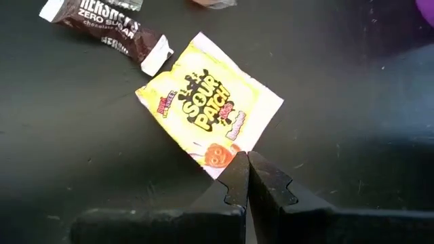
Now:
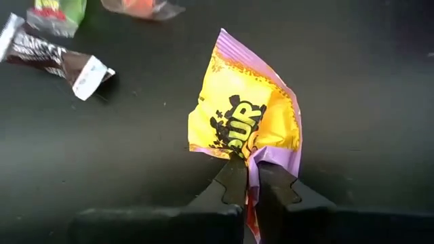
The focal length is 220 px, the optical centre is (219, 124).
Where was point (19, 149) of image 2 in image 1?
[68, 119]
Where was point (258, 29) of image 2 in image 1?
[289, 35]
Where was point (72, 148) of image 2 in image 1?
[130, 120]
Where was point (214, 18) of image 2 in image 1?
[258, 19]
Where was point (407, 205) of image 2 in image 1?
[364, 163]
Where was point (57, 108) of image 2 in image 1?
[112, 79]
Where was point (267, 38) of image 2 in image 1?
[295, 44]
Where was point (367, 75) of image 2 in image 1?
[351, 80]
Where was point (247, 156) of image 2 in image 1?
moved
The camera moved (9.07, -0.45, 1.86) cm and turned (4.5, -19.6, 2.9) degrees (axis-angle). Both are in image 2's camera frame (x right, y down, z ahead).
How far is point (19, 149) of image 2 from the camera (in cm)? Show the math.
In image 1: (68, 119)
Lens distortion: small
Corrected for the turn = (68, 119) rotated by (-4.5, 19.6, -2.9) degrees = (161, 141)
Disparity in x = 161 - 19 = 142 px
Pixels from centre = 161 - 219 = -58 px
Depth = (focal length * move right - pixels from centre * move ahead) / disparity = (220 * 9.07 - (-58) * 1.86) / 142 = (1995.4 - (-107.88)) / 142 = 2103.28 / 142 = 14.8 cm
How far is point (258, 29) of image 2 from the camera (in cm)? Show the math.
In image 1: (289, 35)
Lens distortion: small
Corrected for the turn = (289, 35) rotated by (-4.5, 19.6, -2.9) degrees = (377, 34)
Disparity in x = 377 - 258 = 119 px
Pixels from centre = 377 - 219 = 158 px
Depth = (focal length * move right - pixels from centre * move ahead) / disparity = (220 * 9.07 - 158 * 1.86) / 119 = (1995.4 - 293.88) / 119 = 1701.52 / 119 = 14.3 cm
